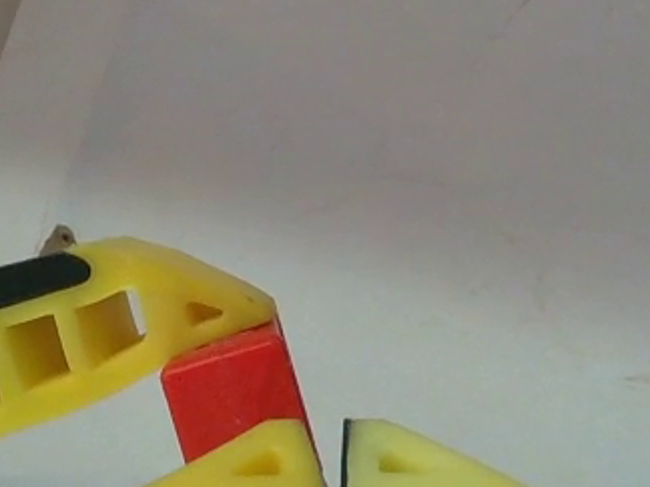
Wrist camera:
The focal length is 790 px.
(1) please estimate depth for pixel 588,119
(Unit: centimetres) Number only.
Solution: 26.9
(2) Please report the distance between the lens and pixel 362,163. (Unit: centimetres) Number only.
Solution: 34.1
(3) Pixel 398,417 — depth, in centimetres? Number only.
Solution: 29.5
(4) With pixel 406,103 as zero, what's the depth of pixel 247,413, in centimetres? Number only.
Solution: -20.5
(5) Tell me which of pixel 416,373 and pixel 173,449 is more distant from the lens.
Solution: pixel 173,449
